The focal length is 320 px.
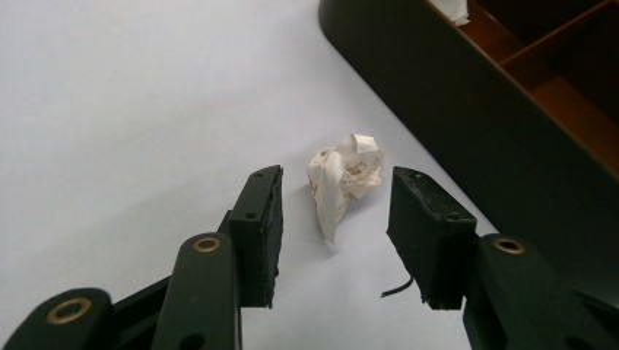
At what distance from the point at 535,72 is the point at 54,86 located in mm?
285

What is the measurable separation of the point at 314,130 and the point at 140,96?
9.3cm

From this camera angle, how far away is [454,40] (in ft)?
0.426

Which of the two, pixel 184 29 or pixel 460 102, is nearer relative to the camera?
pixel 460 102

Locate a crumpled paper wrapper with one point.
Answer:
[343, 181]

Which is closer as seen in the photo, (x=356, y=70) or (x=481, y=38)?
(x=356, y=70)

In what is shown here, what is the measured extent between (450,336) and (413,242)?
8.4 centimetres

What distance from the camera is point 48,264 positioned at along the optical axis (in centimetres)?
12.7

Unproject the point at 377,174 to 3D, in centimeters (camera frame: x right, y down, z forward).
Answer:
(2.9, 0.0, 13.5)

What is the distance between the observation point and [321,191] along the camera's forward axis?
12.9cm

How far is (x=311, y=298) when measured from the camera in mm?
137

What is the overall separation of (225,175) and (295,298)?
0.066 m

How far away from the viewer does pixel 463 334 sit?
0.458 feet

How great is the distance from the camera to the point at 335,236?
0.446ft

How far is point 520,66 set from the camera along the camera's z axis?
0.551 ft

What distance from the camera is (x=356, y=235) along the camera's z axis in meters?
0.152

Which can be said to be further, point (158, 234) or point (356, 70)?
point (356, 70)

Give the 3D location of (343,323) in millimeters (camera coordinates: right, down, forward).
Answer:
(15, 63, 135)
